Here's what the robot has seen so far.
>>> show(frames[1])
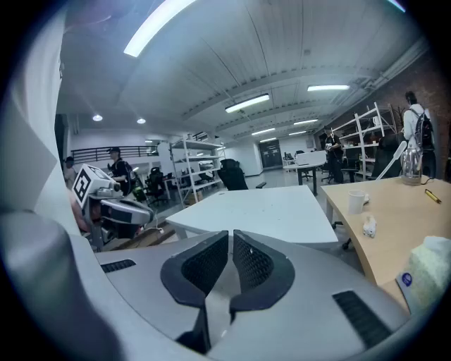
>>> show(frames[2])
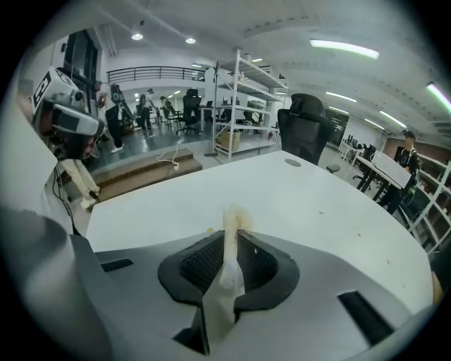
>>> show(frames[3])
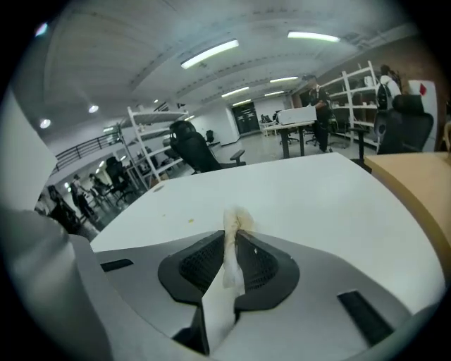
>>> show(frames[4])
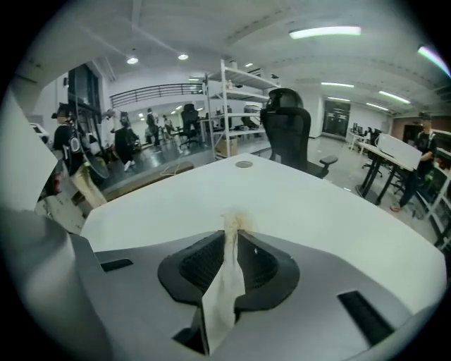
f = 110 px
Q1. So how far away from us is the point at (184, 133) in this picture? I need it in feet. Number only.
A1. 8.9

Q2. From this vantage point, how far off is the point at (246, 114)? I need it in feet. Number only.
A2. 6.4

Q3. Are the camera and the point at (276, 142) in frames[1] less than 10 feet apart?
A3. no

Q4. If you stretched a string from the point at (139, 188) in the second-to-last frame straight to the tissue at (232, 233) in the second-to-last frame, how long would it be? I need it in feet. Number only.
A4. 12.5

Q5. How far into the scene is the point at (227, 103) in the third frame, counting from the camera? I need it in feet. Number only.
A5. 15.8

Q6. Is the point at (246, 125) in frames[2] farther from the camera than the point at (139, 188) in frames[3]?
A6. no

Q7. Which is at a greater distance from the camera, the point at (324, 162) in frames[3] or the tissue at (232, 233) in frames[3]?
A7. point at (324, 162) in frames[3]

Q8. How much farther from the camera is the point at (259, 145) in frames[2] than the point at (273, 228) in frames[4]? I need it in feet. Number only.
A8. 8.3

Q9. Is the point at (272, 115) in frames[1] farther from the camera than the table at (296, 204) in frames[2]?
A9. yes

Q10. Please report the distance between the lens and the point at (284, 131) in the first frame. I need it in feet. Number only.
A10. 16.2

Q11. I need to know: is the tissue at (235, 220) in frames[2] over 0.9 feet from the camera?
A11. no

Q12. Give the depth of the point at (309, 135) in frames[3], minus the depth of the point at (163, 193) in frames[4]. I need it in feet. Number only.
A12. 10.1

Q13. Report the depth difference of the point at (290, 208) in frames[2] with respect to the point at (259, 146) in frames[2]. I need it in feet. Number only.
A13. -8.1

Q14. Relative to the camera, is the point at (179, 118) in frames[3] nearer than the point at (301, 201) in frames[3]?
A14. no

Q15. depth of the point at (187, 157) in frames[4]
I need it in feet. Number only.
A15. 7.6

